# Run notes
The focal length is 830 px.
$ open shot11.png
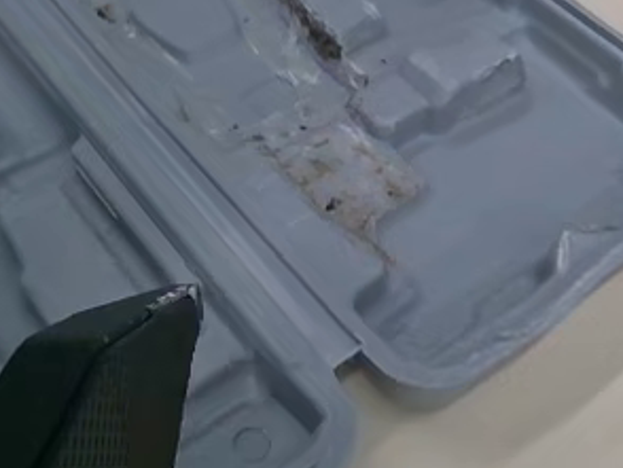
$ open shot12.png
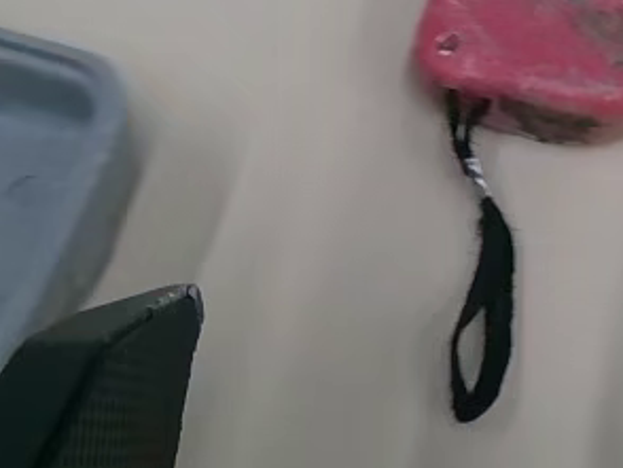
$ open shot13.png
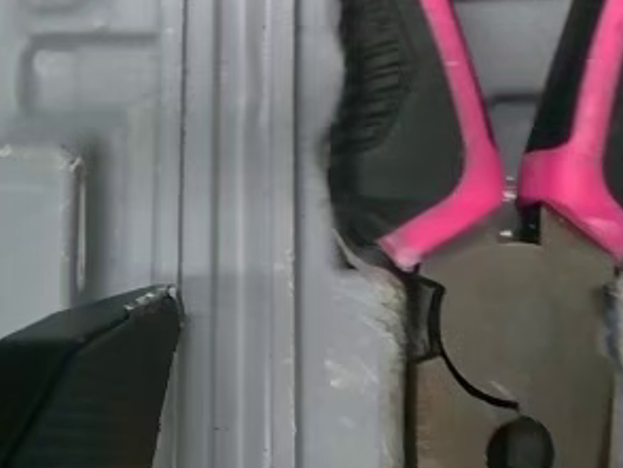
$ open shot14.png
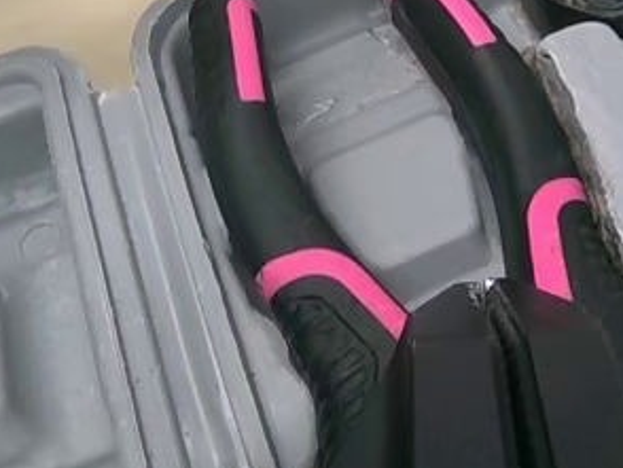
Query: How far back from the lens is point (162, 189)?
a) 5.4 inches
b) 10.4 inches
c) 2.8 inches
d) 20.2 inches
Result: a)
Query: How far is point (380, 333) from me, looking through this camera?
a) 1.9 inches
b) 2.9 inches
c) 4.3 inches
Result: c)
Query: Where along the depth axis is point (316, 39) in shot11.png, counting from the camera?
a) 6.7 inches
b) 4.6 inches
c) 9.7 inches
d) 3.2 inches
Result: c)
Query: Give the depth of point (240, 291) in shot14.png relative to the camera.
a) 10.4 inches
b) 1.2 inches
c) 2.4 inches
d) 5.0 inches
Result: d)
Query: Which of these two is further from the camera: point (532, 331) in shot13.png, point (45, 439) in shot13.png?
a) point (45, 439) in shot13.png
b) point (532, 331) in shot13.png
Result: b)
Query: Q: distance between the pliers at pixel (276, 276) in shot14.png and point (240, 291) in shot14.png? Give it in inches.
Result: 0.4 inches
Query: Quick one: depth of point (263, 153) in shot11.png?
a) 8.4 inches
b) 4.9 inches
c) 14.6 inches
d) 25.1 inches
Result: a)
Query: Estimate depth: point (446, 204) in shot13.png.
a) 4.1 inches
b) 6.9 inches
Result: a)
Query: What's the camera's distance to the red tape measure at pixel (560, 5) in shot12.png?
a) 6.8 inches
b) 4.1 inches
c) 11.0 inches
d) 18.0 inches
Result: a)
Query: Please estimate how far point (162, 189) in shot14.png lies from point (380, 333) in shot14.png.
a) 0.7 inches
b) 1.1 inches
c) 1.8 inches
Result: c)
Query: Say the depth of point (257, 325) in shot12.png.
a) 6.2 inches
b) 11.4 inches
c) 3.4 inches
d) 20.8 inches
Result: a)
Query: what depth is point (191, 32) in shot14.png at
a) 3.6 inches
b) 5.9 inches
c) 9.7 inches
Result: b)
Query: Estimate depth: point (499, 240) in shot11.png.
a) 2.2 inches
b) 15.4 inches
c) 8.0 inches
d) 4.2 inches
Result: c)
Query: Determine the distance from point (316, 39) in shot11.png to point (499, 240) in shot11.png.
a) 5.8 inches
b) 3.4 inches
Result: b)
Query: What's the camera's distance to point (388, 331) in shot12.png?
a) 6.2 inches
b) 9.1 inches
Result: a)
